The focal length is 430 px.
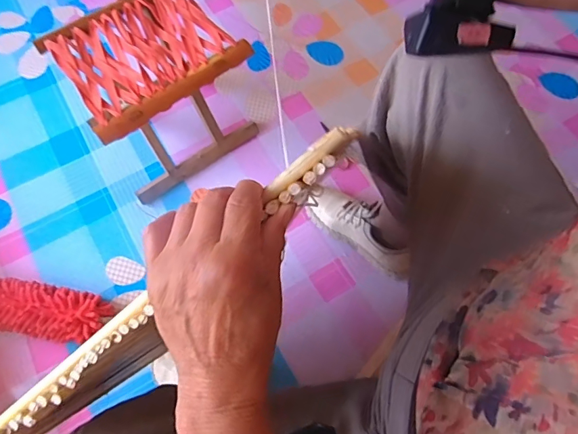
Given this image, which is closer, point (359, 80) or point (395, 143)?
point (395, 143)

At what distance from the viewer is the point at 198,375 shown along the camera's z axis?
240mm

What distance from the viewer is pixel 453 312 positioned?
389 mm

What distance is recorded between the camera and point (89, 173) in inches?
33.88

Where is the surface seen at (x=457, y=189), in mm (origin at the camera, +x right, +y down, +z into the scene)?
(172, -29, 458)

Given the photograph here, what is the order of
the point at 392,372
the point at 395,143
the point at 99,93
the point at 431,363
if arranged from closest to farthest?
the point at 431,363 → the point at 392,372 → the point at 395,143 → the point at 99,93

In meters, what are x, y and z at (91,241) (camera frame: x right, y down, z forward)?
(-0.382, 0.046, 0.819)

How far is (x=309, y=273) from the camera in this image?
2.706 ft

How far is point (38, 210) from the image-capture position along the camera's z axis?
32.35 inches

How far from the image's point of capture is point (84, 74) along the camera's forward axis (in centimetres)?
65.9

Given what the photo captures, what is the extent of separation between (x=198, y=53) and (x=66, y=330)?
501mm

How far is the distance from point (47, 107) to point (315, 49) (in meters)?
0.610

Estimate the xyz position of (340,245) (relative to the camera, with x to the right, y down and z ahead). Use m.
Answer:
(0.095, 0.052, 0.839)

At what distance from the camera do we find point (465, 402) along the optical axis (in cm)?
29.4

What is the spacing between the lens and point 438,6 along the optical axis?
29.7cm

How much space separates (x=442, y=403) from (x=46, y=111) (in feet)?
3.069

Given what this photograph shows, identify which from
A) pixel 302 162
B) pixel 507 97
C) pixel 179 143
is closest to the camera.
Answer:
pixel 302 162

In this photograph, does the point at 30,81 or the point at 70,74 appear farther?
the point at 30,81

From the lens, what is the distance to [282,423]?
38.4 cm

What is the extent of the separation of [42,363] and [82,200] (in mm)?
303

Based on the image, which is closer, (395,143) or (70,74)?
(395,143)

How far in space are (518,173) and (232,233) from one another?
0.337m
